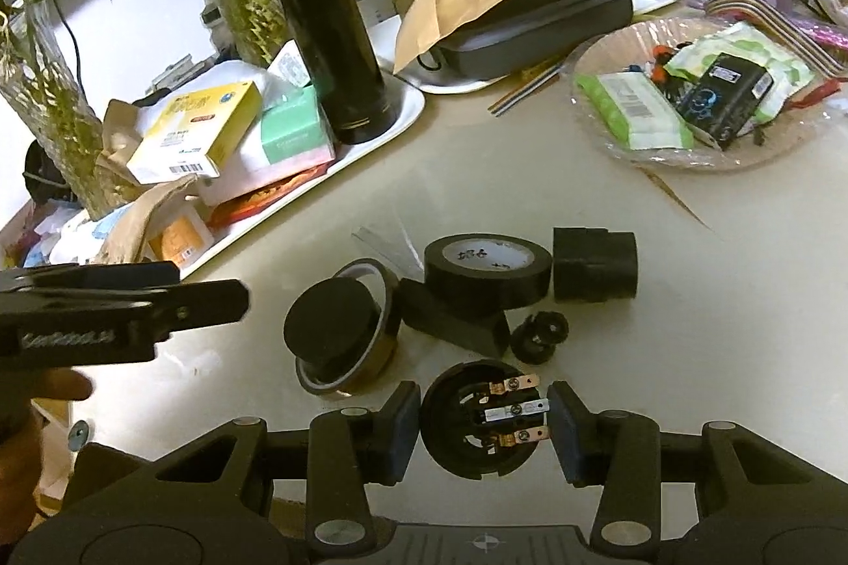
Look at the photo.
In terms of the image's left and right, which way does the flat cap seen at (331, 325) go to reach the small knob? right
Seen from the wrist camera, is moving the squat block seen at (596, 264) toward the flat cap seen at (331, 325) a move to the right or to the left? left
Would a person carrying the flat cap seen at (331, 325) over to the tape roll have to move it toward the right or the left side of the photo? right
